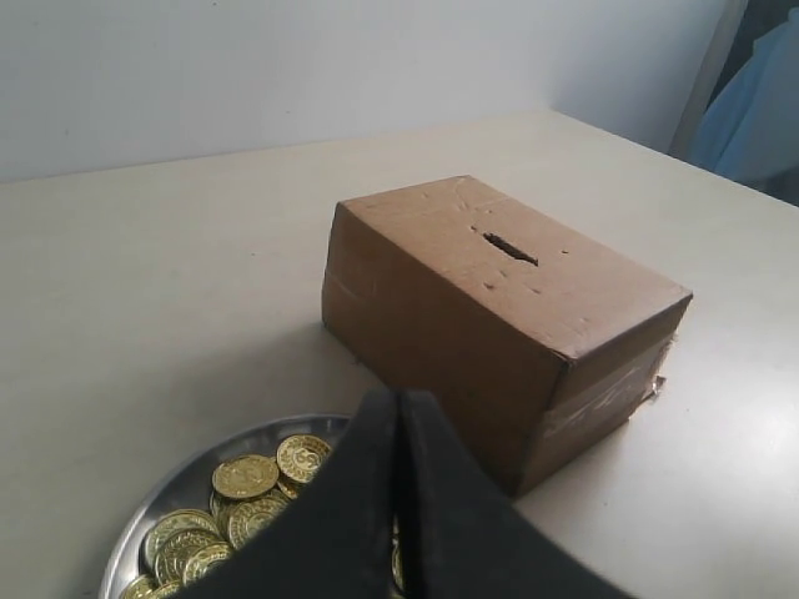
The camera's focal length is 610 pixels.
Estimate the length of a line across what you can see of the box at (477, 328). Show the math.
Real size ≈ 22.8 cm
Endpoints: (329, 251), (633, 409)
Size in pixels = sqrt((633 - 329)^2 + (409 - 251)^2) = 343 px
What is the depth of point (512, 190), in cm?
75.1
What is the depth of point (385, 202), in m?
0.419
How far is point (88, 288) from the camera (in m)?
0.466
